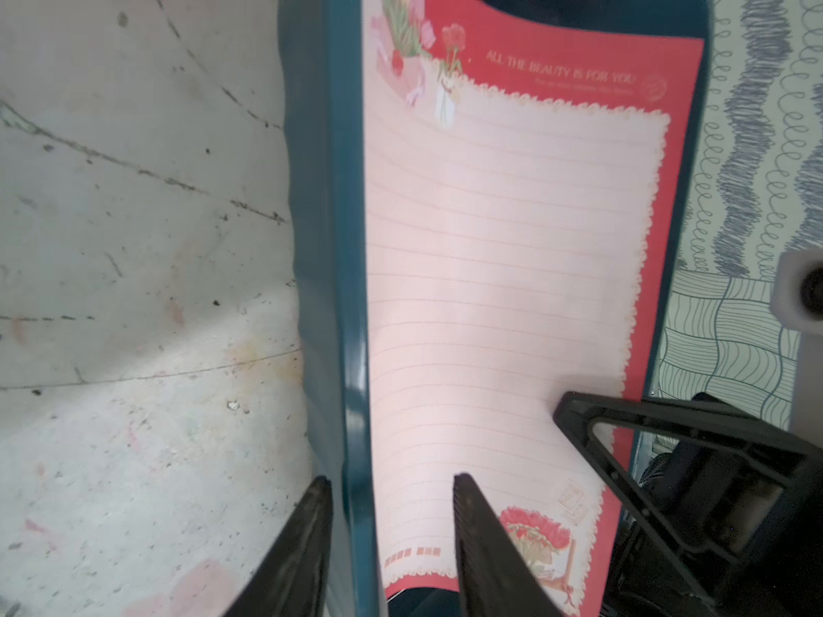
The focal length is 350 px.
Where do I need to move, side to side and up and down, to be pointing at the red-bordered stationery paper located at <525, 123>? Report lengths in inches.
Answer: right 2.1 inches, then up 3.3 inches
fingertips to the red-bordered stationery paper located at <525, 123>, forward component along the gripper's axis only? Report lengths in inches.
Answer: 3.6 inches
